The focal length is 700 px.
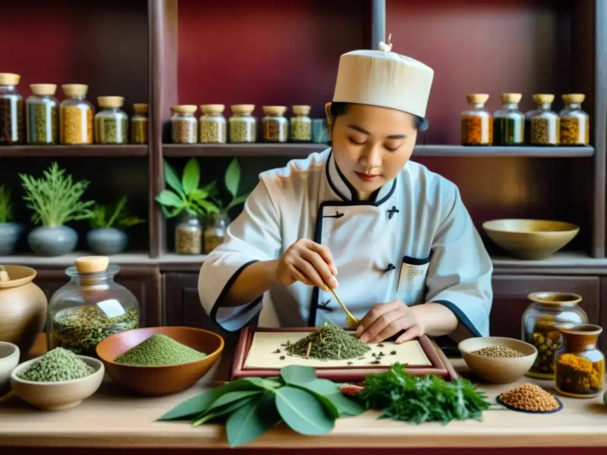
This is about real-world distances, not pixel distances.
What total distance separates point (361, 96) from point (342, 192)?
0.38 metres

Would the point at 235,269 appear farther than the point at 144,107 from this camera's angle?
No

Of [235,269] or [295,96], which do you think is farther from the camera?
[295,96]

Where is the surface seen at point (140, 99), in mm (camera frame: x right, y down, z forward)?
(-776, -607, 3328)

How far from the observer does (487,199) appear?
3.42 m

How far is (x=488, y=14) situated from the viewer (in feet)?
10.8

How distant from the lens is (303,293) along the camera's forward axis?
217 cm

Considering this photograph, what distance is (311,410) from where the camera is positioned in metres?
1.27

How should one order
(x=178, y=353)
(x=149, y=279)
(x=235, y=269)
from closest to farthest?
(x=178, y=353) → (x=235, y=269) → (x=149, y=279)

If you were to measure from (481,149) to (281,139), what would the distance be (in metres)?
0.87

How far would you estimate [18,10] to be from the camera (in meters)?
3.30

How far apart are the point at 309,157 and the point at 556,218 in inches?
63.9

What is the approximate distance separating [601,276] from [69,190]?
2355 mm

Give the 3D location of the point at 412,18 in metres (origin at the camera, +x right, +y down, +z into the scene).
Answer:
(0.51, -0.99, 3.31)

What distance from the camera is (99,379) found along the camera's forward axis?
137cm

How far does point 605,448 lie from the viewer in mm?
1343

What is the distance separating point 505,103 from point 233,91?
4.11 ft

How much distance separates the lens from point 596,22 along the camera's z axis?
2.97 metres

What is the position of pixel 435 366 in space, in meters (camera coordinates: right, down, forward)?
(0.28, 0.29, 1.48)

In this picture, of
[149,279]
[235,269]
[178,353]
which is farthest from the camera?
[149,279]

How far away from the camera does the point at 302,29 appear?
3.31 meters

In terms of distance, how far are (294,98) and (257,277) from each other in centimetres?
163

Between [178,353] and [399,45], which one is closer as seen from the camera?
[178,353]
